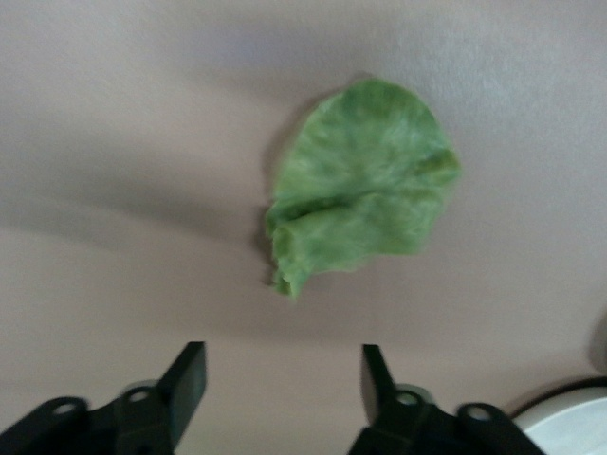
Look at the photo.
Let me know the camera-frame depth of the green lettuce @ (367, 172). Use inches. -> About 9 in
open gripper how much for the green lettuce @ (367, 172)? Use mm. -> About 116 mm
